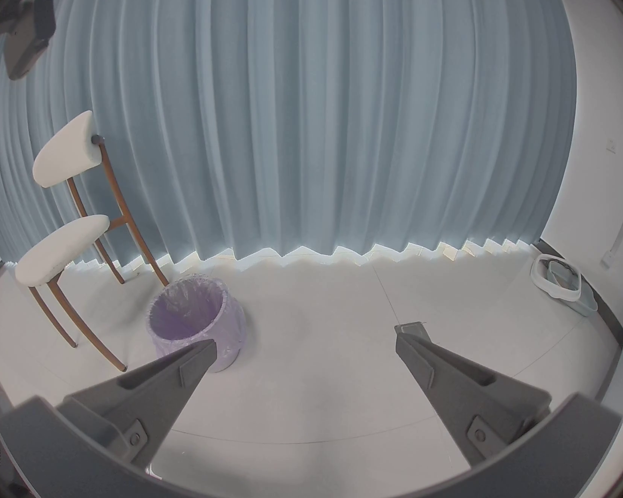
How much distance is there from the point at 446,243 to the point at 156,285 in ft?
5.242

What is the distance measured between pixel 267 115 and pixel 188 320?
74.6 centimetres

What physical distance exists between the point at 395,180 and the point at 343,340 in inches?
26.98

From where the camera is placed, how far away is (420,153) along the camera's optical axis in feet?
2.324

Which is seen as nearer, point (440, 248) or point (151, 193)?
point (151, 193)

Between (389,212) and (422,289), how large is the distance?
0.390m

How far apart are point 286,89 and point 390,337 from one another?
95.1 cm

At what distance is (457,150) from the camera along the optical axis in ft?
2.280

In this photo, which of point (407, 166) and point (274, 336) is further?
point (407, 166)

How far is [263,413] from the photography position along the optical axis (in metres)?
0.427

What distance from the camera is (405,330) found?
0.635 meters

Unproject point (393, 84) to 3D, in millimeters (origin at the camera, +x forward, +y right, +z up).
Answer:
(555, 304, 605)

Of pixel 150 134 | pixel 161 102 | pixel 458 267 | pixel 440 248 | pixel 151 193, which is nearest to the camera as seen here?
pixel 161 102

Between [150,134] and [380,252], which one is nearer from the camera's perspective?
[150,134]

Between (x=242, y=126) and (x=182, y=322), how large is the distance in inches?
28.26

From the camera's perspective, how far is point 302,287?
0.834 metres

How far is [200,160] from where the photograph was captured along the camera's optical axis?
2.317 ft

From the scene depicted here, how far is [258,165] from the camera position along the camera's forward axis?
765mm

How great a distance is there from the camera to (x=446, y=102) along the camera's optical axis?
585 mm

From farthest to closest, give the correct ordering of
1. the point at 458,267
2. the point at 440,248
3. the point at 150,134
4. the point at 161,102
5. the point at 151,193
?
the point at 440,248, the point at 458,267, the point at 151,193, the point at 150,134, the point at 161,102

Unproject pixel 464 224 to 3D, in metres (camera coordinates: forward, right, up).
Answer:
(0.901, 0.838, 0.134)

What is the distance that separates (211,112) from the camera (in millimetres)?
551

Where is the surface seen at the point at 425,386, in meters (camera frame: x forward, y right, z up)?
(0.069, 0.052, -0.062)
